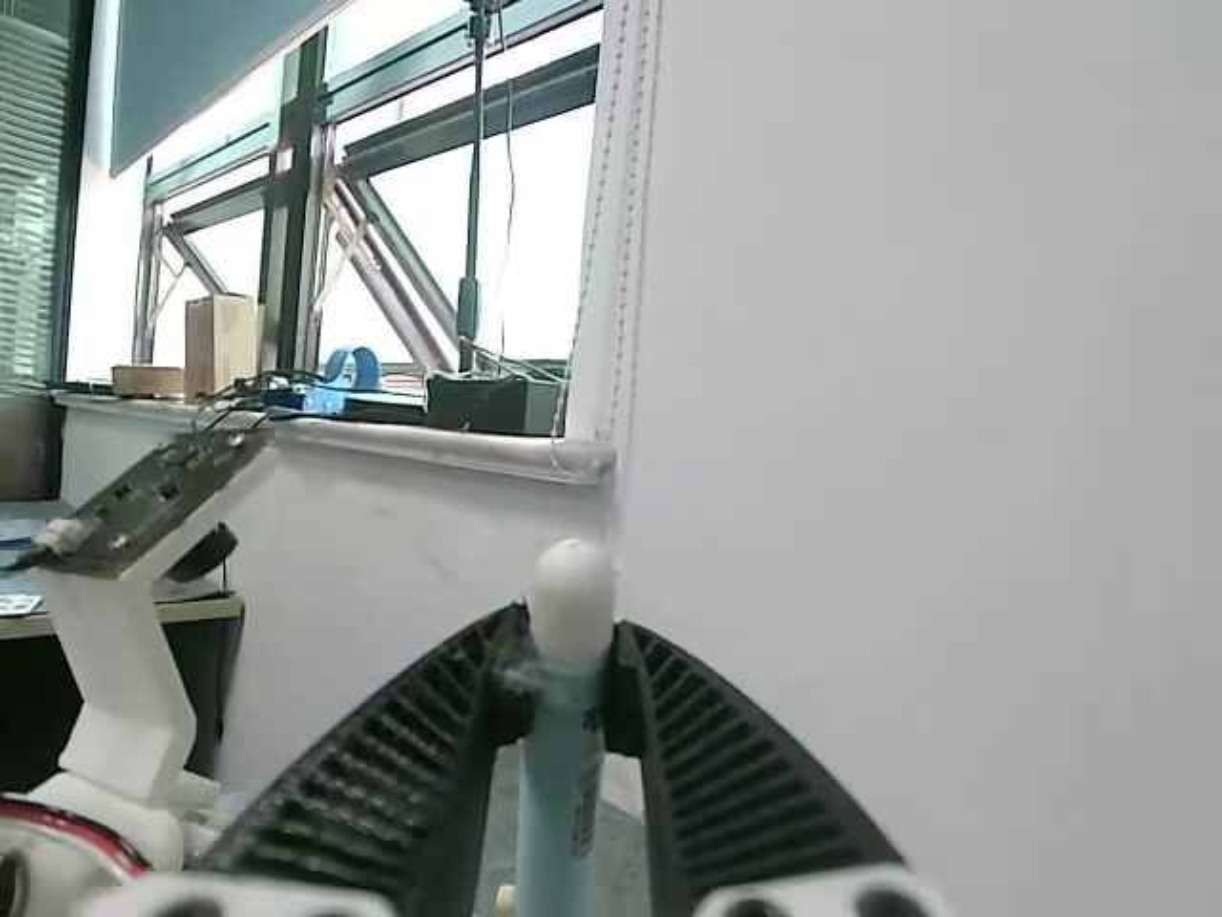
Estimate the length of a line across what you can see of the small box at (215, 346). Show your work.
Real span ≈ 12.3 cm
Edge pixels: (186, 346), (256, 346)
Apparent span = 256 - 186 = 70 px
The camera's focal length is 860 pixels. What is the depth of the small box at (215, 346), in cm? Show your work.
Distance = focal length * real span / apparent span = 860 * 12.3 / 70 = 151.1 cm
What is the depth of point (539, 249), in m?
1.06
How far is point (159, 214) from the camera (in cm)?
203.5
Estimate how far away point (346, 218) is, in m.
1.48
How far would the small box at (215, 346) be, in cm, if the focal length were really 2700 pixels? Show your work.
Distance = focal length * real span / apparent span = 2700 * 12.3 / 70 = 474.4 cm
